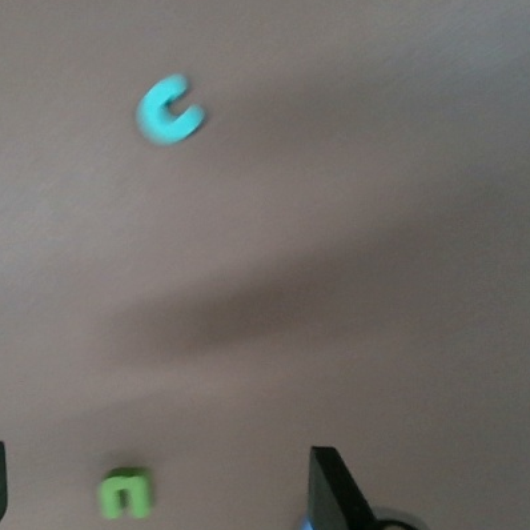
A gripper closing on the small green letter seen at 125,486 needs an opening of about twenty-eight millimetres.
